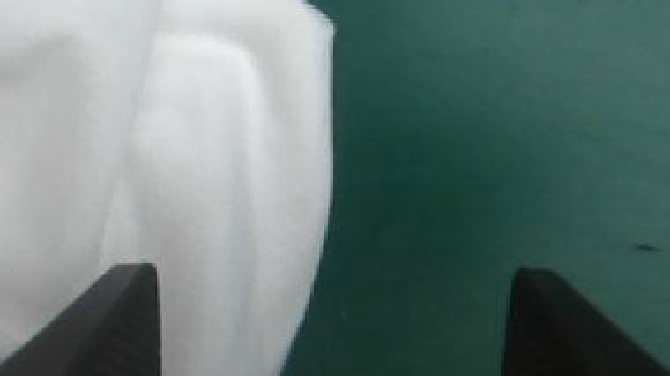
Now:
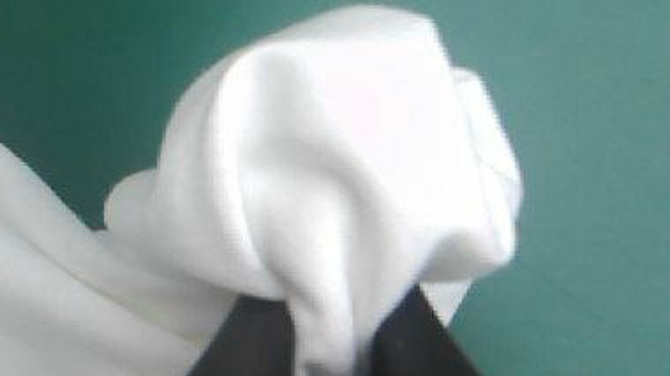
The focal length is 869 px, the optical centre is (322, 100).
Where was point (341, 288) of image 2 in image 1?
moved
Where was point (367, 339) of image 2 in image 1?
moved
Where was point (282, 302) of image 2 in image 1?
moved
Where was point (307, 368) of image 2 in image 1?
moved
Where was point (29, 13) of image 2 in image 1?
out of view
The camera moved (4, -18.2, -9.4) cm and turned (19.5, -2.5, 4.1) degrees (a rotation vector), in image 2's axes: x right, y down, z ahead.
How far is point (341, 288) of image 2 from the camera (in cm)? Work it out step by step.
Same point in image 1: it moved, so can't triangulate
Depth by eye ≈ 10.1 cm
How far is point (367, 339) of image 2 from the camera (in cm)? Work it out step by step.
Same point in image 1: it moved, so can't triangulate
Depth by eye ≈ 10.0 cm
